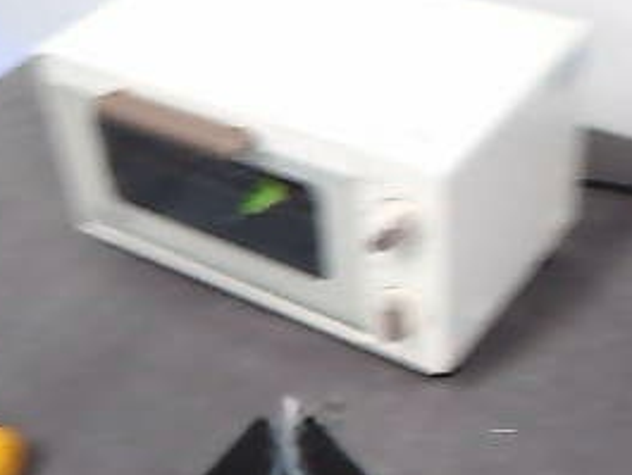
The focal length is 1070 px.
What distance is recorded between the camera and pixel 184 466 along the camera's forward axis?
738mm

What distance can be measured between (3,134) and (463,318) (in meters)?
0.563

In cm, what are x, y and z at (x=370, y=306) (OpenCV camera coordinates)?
(3.8, 4.9, 75.3)

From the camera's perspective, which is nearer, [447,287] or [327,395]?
[447,287]

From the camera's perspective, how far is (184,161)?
0.786 m

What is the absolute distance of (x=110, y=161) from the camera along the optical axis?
2.761ft

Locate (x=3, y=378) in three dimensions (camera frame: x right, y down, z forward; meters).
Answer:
(-0.239, 0.108, 0.817)

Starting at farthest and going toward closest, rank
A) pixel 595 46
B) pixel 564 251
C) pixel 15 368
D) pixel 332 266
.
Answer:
pixel 595 46, pixel 564 251, pixel 15 368, pixel 332 266

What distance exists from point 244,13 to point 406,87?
0.554 ft

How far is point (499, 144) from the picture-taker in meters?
0.693

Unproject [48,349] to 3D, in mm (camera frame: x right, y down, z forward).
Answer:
(-209, 88, 837)

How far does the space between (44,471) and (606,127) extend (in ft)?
1.914

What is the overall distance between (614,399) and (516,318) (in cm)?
10.2

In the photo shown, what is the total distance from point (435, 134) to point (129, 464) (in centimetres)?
31.0

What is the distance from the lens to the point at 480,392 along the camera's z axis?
2.529 feet

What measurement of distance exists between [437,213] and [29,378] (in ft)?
1.155

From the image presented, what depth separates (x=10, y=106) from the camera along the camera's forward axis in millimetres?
1126

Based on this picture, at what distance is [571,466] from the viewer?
2.349 ft

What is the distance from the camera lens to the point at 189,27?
803mm

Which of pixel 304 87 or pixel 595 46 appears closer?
pixel 304 87

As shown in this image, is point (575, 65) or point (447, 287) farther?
point (575, 65)

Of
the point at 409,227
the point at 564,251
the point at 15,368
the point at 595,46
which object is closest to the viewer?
the point at 409,227

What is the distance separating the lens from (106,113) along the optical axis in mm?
779
